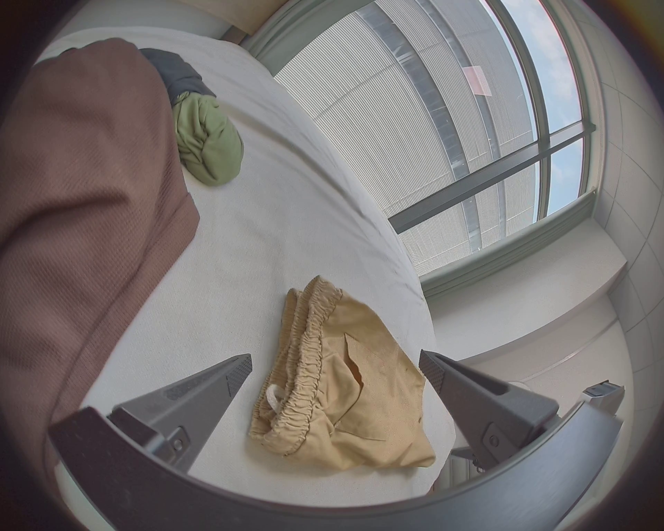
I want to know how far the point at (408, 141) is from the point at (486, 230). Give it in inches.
45.8

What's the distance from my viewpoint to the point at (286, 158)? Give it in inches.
13.0

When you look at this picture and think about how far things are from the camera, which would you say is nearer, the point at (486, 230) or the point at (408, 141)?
point at (408, 141)

